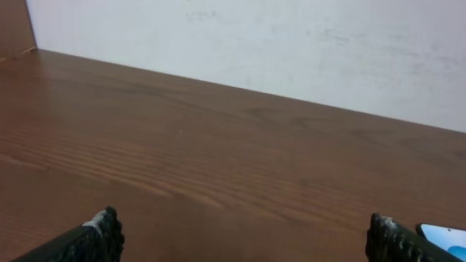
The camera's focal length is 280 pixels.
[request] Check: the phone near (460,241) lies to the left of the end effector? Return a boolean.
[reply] false
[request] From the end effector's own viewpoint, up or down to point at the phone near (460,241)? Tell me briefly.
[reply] Down, in the camera frame.
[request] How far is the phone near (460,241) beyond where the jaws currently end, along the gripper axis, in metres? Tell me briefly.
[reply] 0.160 m from the fingertips.
